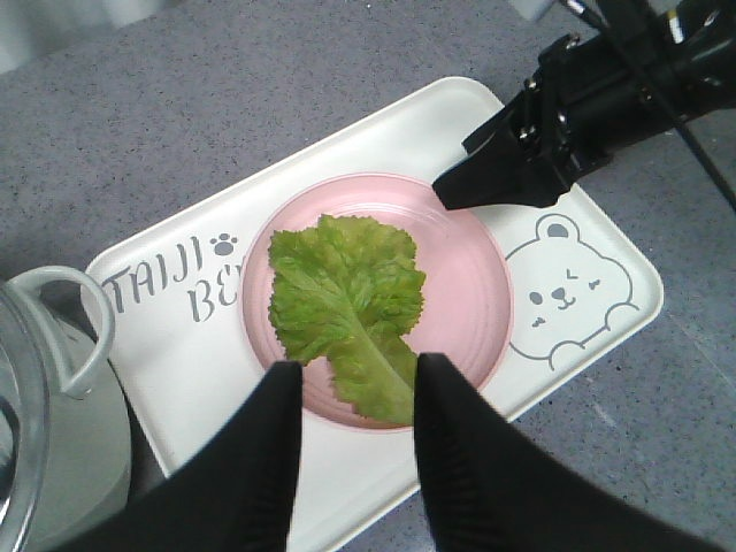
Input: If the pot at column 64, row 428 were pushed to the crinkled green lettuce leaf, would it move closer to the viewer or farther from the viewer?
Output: Farther.
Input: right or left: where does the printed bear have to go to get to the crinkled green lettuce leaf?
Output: Left.
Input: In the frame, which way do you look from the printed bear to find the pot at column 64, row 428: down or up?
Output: Down.
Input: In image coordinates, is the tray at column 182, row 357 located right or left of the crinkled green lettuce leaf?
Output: Left.
